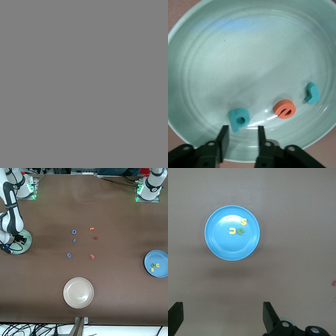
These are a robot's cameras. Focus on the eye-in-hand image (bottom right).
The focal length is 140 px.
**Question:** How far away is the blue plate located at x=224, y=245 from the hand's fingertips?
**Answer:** 0.361 m.

